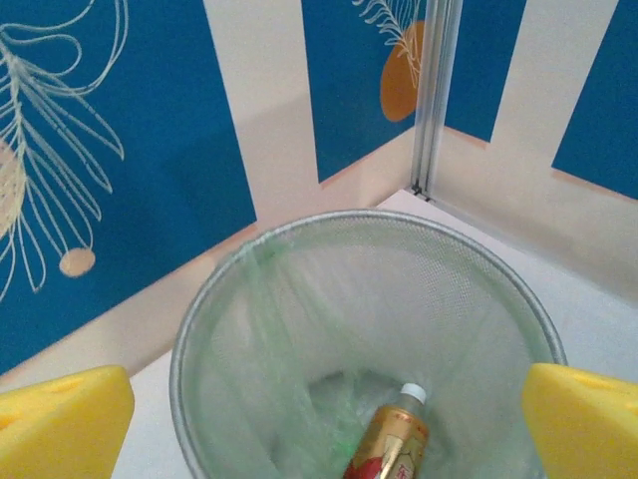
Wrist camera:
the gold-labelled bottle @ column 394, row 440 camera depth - 41.6 cm
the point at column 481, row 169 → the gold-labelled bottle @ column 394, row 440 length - 52.3 cm
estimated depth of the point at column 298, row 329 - 43.0 cm
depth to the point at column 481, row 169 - 73.6 cm
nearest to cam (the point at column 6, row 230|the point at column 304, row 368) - The point at column 6, row 230
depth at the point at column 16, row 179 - 35.4 cm
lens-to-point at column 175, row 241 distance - 51.0 cm
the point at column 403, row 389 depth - 48.3 cm
